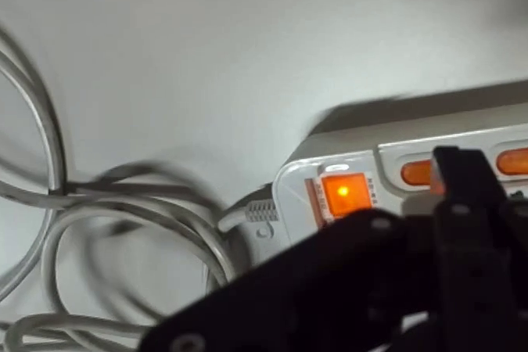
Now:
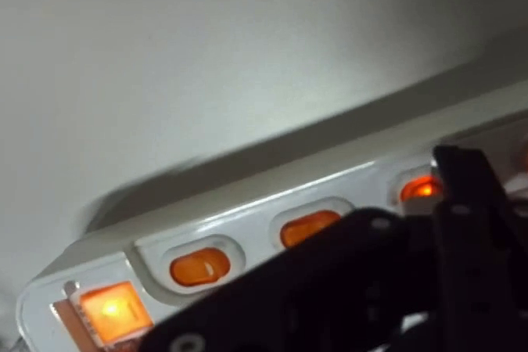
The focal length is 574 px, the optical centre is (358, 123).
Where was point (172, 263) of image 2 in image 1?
[404, 165]
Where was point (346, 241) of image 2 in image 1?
on the gripper
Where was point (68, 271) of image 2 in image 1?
[323, 158]
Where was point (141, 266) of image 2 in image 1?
[379, 163]
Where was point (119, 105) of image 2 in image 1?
[364, 39]
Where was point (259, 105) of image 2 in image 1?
[477, 59]
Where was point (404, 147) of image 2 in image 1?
out of view
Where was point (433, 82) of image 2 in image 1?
out of view
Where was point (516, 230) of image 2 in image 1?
on the gripper
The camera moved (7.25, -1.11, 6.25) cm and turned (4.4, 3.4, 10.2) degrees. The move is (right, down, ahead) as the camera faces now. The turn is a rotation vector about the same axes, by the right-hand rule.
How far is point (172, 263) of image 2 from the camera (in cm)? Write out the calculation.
Match in image 1: (404, 165)
Lens distortion: small
Corrected for the turn = (404, 165) rotated by (-4.4, -3.4, -10.2) degrees = (381, 203)
Disparity in x = 381 - 172 = 209 px
Pixels from centre = 381 - 358 = 23 px
Depth = (focal length * move right - pixels from centre * move ahead) / disparity = (574 * 7.25 - 23 * 6.25) / 209 = (4161.5 - 143.75) / 209 = 4017.75 / 209 = 19.2 cm
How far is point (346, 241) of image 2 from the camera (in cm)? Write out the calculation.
Match in image 1: it moves with the camera, so can't triangulate
Depth ~ 11.4 cm
